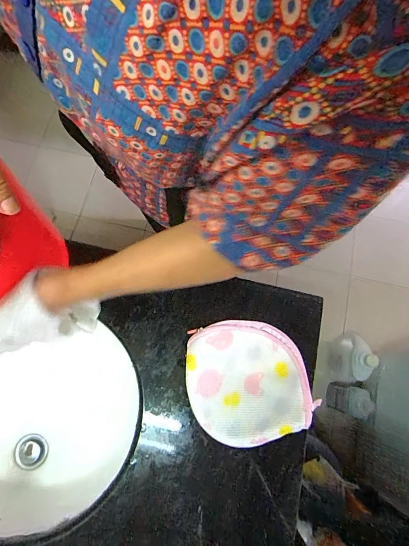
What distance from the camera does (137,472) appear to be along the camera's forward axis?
46.0 cm

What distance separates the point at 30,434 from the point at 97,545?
0.268m

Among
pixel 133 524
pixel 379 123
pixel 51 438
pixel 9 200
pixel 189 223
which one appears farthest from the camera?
pixel 51 438

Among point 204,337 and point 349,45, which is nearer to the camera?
point 349,45

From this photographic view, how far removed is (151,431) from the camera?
0.475 m

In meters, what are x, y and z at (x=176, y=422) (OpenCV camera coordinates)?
(-0.044, 0.229, 0.478)

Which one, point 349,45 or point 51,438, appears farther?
point 51,438

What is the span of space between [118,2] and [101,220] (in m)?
1.304

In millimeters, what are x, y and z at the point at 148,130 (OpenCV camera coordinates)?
(-41, -103, 224)

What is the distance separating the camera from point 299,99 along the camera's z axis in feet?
0.461

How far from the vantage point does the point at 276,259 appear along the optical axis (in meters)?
0.262

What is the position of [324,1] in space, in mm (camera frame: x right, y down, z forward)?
(43, -98, 113)

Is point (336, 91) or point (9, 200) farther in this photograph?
point (9, 200)

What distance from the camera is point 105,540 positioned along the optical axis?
432mm

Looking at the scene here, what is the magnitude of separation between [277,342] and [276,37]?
428 mm

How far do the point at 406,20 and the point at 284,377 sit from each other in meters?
0.436

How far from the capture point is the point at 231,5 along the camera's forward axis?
0.134 m

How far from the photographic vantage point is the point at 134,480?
17.97 inches

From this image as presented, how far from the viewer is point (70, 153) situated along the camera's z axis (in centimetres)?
145.1

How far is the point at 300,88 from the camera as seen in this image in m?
0.138

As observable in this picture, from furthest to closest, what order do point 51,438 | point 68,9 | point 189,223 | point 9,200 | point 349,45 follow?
point 51,438 → point 189,223 → point 9,200 → point 68,9 → point 349,45

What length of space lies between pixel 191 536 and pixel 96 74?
0.556 m

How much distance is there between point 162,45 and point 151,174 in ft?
0.442
